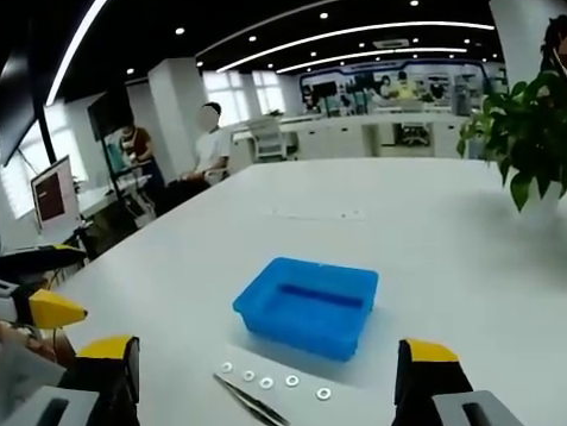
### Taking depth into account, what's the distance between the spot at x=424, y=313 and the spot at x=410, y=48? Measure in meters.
5.403 m

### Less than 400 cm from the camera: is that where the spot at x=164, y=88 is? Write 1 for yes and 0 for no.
1

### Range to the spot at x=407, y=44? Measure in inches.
141.1 in

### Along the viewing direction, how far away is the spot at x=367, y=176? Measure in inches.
32.4 in

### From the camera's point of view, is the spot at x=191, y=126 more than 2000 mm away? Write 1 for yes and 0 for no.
1

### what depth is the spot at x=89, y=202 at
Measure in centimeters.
168.8 cm

